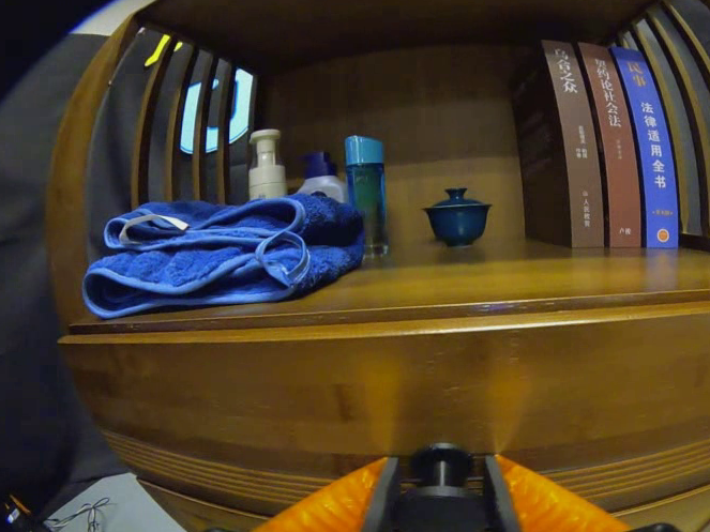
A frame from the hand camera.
the dark drawer knob at (441, 464) depth (from camera) (centimeters)	10.8
the spot at pixel (211, 368) depth (centimeters)	13.6
sensor-to-spot at pixel (622, 317) distance (centimeters)	9.4
camera depth of the spot at pixel (168, 267) (centimeters)	18.7
depth at the spot at pixel (159, 277) (centimeters)	18.4
estimated 3D distance, the dark drawer knob at (441, 464) to the spot at pixel (211, 368) (centimeters)	10.4
the spot at pixel (612, 492) depth estimate (centimeters)	9.2
measured depth of the spot at pixel (366, 179) (centimeters)	34.0
